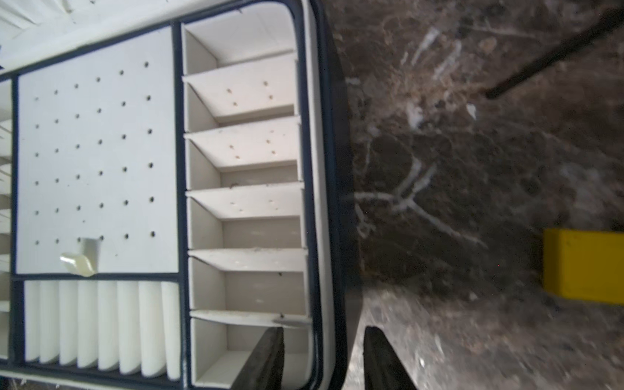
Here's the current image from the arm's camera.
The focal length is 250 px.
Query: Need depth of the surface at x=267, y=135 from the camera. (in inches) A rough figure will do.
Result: 4
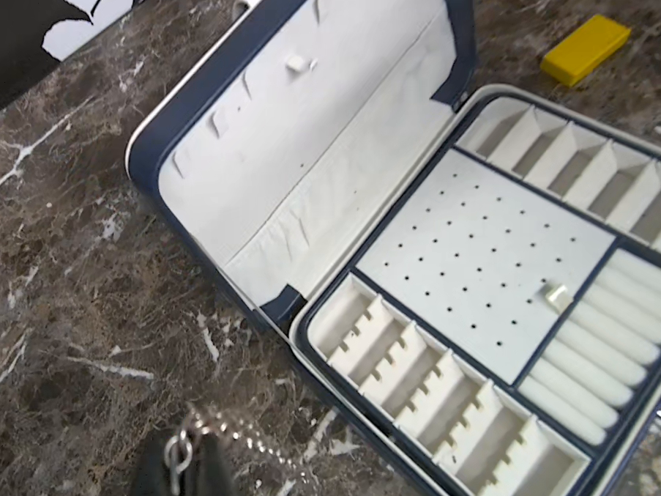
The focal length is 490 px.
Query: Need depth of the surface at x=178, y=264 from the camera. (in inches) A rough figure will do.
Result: 17
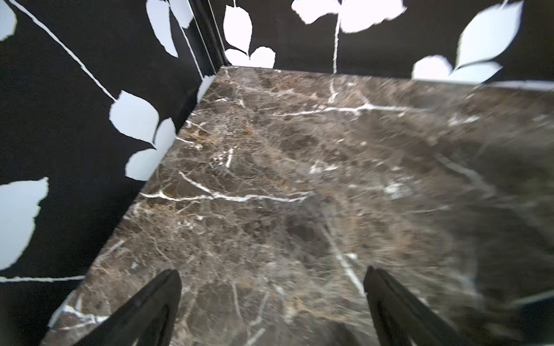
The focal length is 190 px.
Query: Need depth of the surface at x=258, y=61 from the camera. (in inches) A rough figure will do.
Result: 19
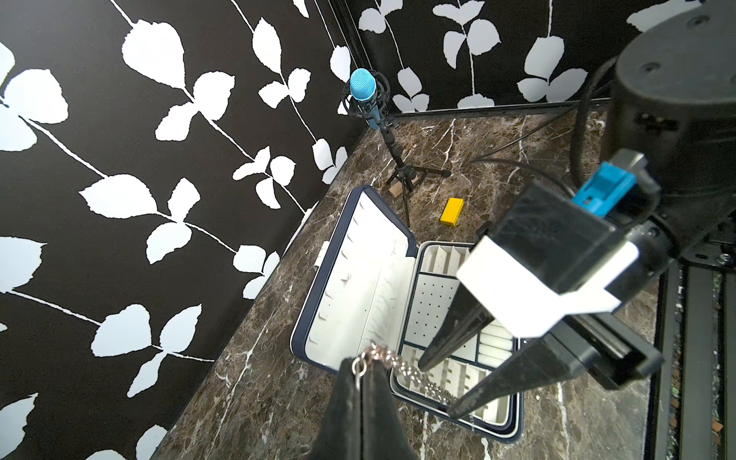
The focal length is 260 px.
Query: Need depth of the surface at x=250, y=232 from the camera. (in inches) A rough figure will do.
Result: 27
